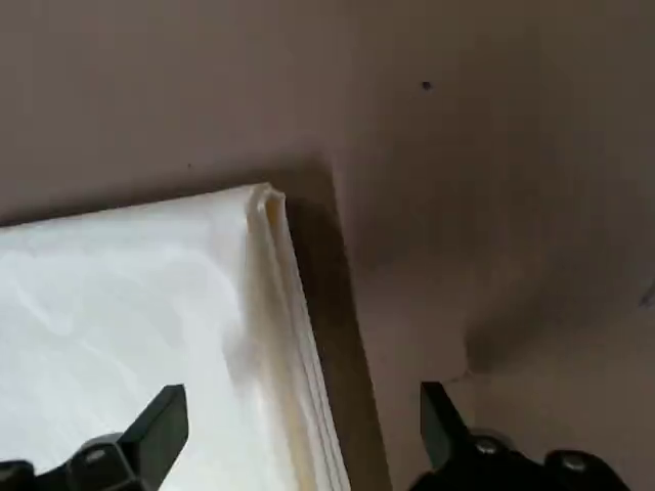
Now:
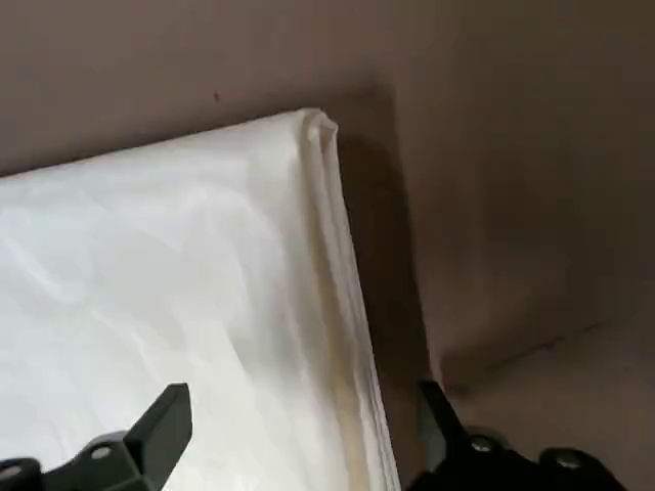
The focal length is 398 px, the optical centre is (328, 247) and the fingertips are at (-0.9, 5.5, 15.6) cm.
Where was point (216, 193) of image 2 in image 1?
[184, 249]
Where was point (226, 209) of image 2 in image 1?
[193, 262]
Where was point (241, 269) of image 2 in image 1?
[205, 309]
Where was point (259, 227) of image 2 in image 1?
[222, 276]
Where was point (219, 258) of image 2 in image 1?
[190, 300]
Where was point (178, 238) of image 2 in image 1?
[153, 283]
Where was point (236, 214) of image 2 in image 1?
[201, 266]
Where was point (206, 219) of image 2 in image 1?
[176, 269]
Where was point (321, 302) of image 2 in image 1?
[275, 327]
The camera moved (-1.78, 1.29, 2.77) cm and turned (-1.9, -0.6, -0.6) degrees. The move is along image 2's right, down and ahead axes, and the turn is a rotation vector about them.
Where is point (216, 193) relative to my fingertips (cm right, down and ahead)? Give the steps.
In image 1: (184, 249)
Lens distortion: small
With the camera's turn undone = (184, 249) rotated by (1.9, 0.6, 0.6) degrees = (189, 234)
Disparity in y = 234 - 193 = 41 px
Pixels from centre = 234 - 247 = -13 px
Depth = (focal length * move down - pixels from centre * move ahead) / disparity = (398 * 1.29 - (-13) * 2.77) / 41 = (513.42 - (-36.01)) / 41 = 549.43 / 41 = 13.4 cm
Right of the camera = (x - centre x) * depth / focal length = (216 - 328) * 13.4 / 398 = -3.8 cm
Down from the camera = (y - centre y) * depth / focal length = (193 - 247) * 13.4 / 398 = -1.8 cm
Offset = (right, down, depth) - fingertips = (-3.8, -1.8, 13.4) - (-0.9, 5.5, 15.6) = (-2.9, -7.3, -2.2) cm
Between the fingers? no
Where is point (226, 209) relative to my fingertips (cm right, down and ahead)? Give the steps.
In image 1: (193, 262)
Lens distortion: small
With the camera's turn undone = (193, 262) rotated by (1.9, 0.6, 0.6) degrees = (198, 247)
Disparity in y = 247 - 209 = 38 px
Pixels from centre = 247 - 247 = 0 px
Depth = (focal length * move down - pixels from centre * move ahead) / disparity = (398 * 1.29 - 0 * 2.77) / 38 = (513.42 - 0) / 38 = 513.42 / 38 = 13.5 cm
Right of the camera = (x - centre x) * depth / focal length = (226 - 328) * 13.5 / 398 = -3.5 cm
Down from the camera = (y - centre y) * depth / focal length = (209 - 247) * 13.5 / 398 = -1.3 cm
Offset = (right, down, depth) - fingertips = (-3.5, -1.3, 13.5) - (-0.9, 5.5, 15.6) = (-2.6, -6.8, -2.1) cm
Between the fingers? no
